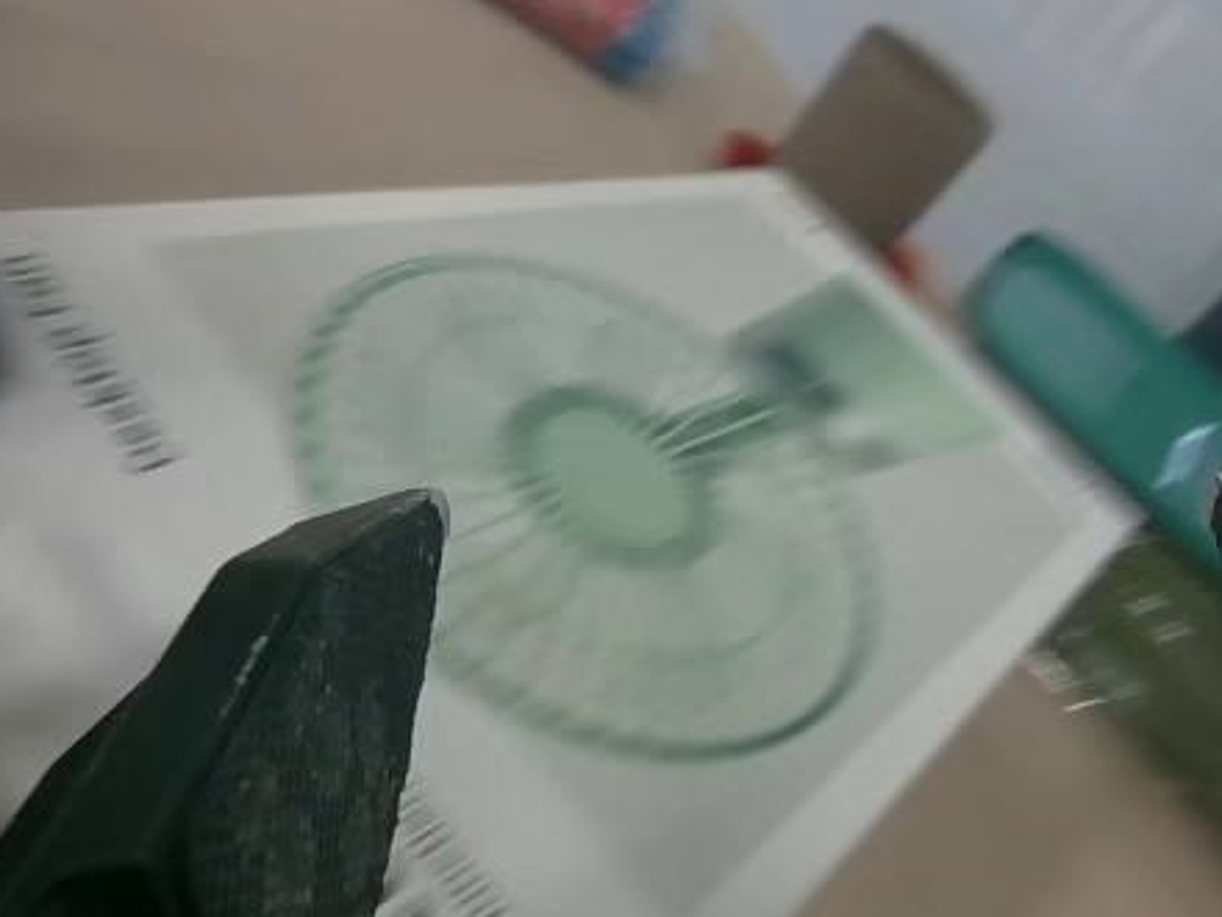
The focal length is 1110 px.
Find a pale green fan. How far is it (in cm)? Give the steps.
Location: (662, 559)
Endpoints: (304, 353), (863, 664)
Apparent size = sqrt((863 - 304)^2 + (664 - 353)^2) = 640 px
Actual size: about 11.3 cm
Depth = focal length * actual size / apparent size = 1110 * 11.3 / 640 = 19.6 cm
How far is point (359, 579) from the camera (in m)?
0.080
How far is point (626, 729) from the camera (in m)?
0.166
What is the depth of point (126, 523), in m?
0.143
